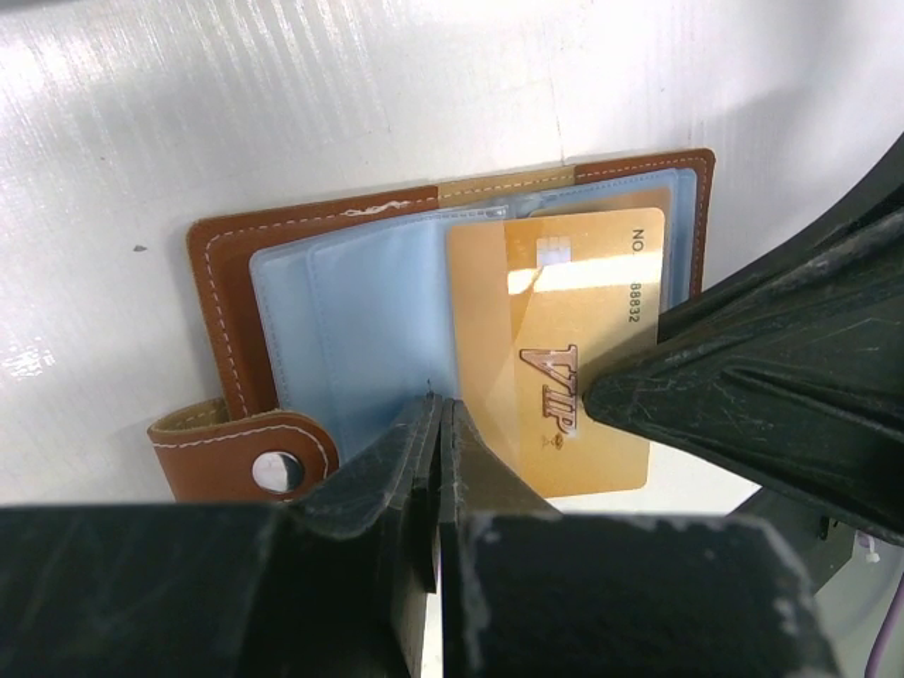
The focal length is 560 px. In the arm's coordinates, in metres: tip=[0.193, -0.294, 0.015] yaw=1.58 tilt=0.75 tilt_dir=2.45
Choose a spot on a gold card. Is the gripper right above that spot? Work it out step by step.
Gold card: at (554, 293)
Where the gripper would land: (429, 395)
Gap right in the image ≈ 0.027 m
Gap up in the image ≈ 0.031 m
Image right, in the arm's axes = (cos(yaw), sin(yaw)) = (cos(1.58), sin(1.58)) = (-0.009, 1.000)
Image up, in the arm's axes = (-sin(yaw), cos(yaw)) = (-1.000, -0.009)
Move = gap right * image right + gap up * image up = 0.027 * (-0.009, 1.000) + 0.031 * (-1.000, -0.009) = (-0.031, 0.027) m
Goal = tip + move = (0.193, -0.294) + (-0.031, 0.027) = (0.162, -0.267) m
Distance to move = sqrt((-0.031)^2 + 0.027^2) = 0.041 m
Lined up (within 0.02 m)? 0.041 >= 0.02, so no
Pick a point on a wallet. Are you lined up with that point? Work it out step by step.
Wallet: at (287, 276)
Where the gripper would land: (429, 395)
Gap right in the image ≈ -0.038 m
Gap up in the image ≈ 0.040 m
Image right, in the arm's axes = (cos(yaw), sin(yaw)) = (cos(1.58), sin(1.58)) = (-0.009, 1.000)
Image up, in the arm's axes = (-sin(yaw), cos(yaw)) = (-1.000, -0.009)
Move = gap right * image right + gap up * image up = -0.038 * (-0.009, 1.000) + 0.040 * (-1.000, -0.009) = (-0.040, -0.038) m
Goal = tip + move = (0.193, -0.294) + (-0.040, -0.038) = (0.153, -0.332) m
Distance to move = sqrt((-0.040)^2 + (-0.038)^2) = 0.055 m
Lined up (within 0.02 m)? 0.055 >= 0.02, so no
